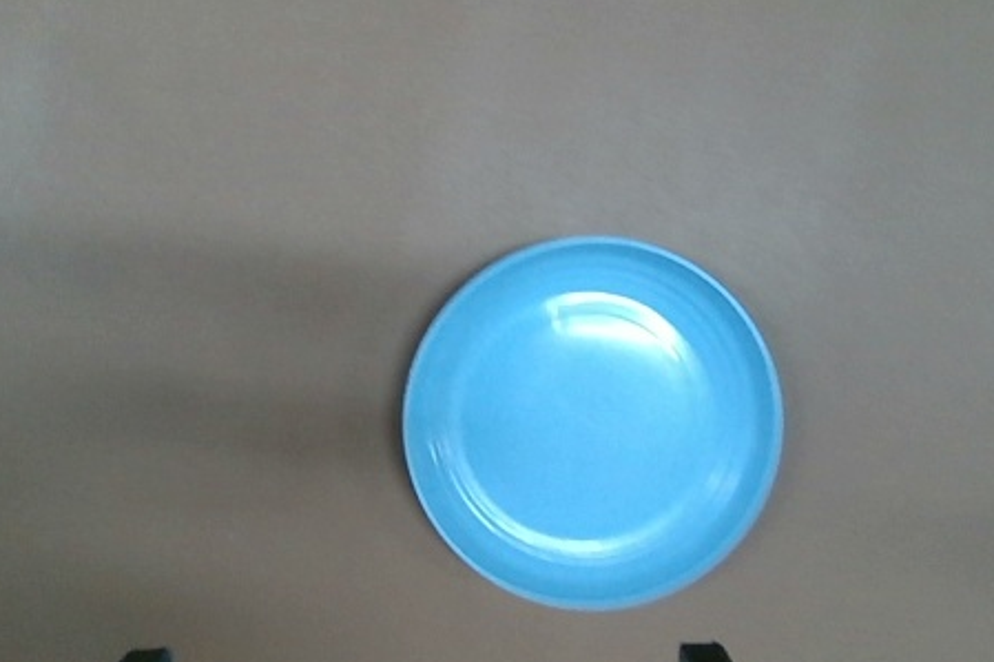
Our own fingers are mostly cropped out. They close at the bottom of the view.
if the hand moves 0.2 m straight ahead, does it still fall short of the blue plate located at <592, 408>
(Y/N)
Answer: Y
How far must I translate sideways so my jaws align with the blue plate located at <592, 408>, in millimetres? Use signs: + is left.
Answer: -71
